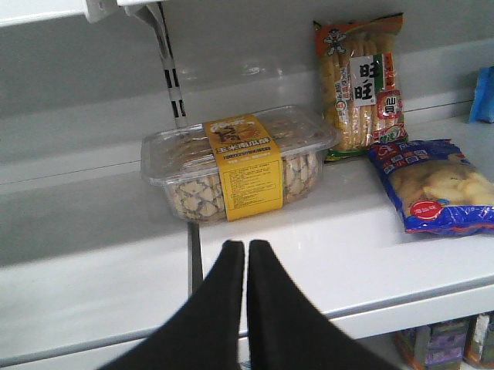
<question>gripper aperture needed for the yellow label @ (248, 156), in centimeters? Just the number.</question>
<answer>7.7</answer>
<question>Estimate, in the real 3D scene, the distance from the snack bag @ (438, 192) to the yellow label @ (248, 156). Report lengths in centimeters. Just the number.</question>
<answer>22.1</answer>
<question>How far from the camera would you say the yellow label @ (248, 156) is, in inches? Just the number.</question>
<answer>18.3</answer>
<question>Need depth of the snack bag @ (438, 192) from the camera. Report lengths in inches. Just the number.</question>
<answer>17.3</answer>
